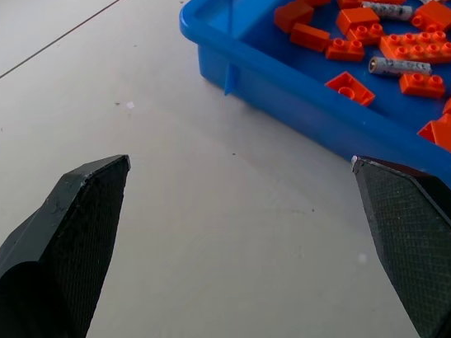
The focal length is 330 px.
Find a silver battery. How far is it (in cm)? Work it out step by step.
Location: (381, 66)
Opposite edges: (368, 65), (431, 72)
Apparent size = sqrt((431 - 368)**2 + (72 - 65)**2) = 63 px
True size ~ 4.7 cm
Depth = focal length * true size / apparent size = 330 * 4.7 / 63 = 24.6 cm
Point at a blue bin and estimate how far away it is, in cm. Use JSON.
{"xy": [247, 57], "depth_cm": 19.4}
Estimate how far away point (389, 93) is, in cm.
25.4
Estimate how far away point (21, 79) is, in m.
0.24
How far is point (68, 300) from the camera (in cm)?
6.2
